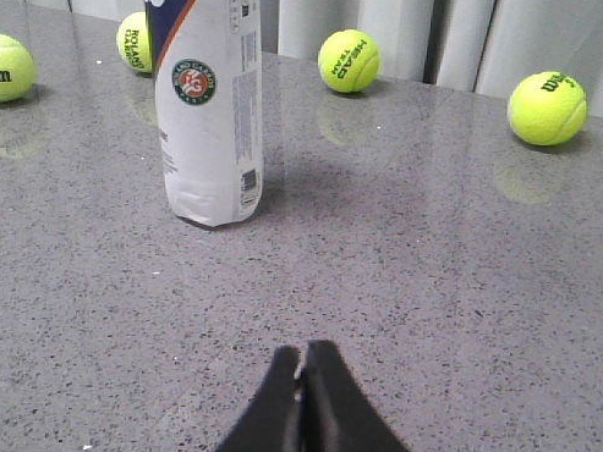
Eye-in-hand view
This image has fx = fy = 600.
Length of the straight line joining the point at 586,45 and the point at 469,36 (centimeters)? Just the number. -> 11.9
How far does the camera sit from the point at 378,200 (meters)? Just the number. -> 0.487
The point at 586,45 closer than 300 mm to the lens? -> No.
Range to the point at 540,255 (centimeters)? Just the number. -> 43.0
